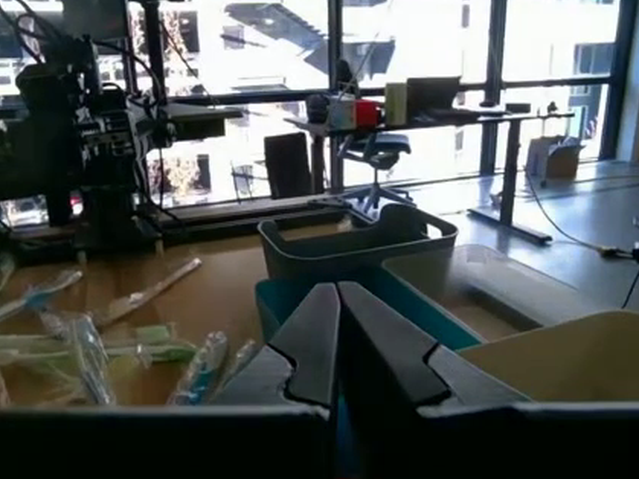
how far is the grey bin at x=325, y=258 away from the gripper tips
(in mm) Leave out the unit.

364

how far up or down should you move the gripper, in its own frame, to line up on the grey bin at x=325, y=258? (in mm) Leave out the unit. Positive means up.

-149

